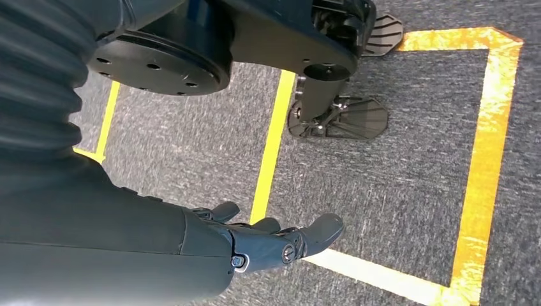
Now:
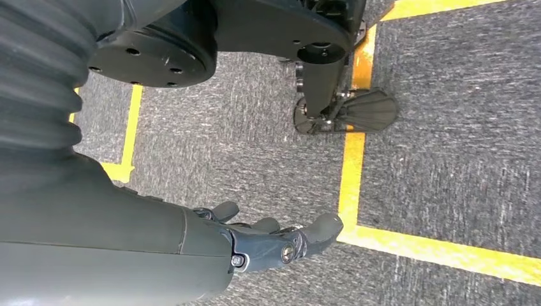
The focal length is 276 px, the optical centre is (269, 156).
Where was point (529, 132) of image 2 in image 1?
out of view
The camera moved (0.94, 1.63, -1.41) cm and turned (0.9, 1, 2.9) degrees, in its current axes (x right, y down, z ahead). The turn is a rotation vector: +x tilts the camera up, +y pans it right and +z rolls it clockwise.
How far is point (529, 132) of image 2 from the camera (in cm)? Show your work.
Match in image 1: out of view, so can't triangulate
Estimated depth ~ 41.8 cm
